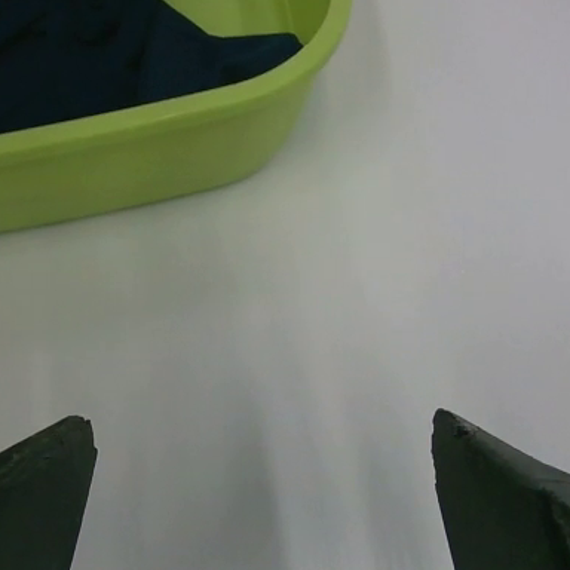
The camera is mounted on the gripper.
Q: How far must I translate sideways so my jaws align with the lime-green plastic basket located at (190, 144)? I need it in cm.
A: 2.8 left
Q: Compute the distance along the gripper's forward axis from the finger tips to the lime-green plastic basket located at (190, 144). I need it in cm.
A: 13.2
